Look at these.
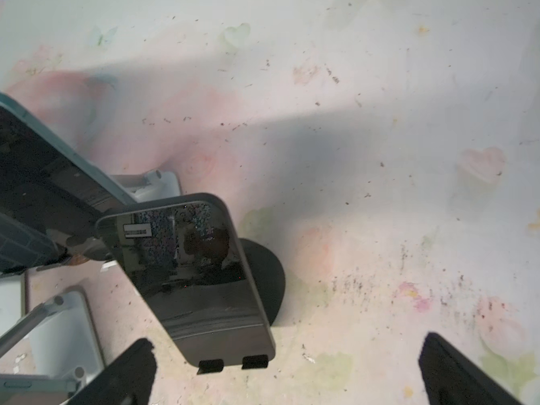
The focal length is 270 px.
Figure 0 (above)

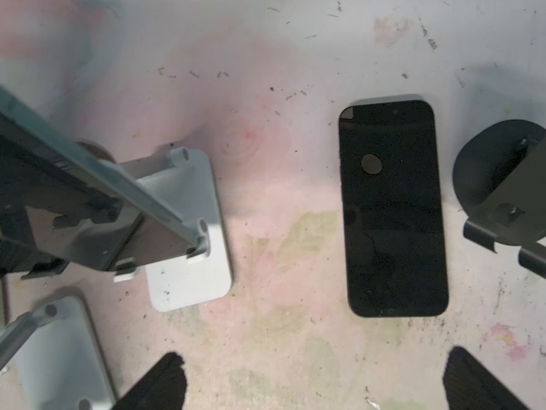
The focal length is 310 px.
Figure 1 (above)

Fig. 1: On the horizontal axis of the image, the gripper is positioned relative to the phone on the left.
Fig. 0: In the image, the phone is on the left.
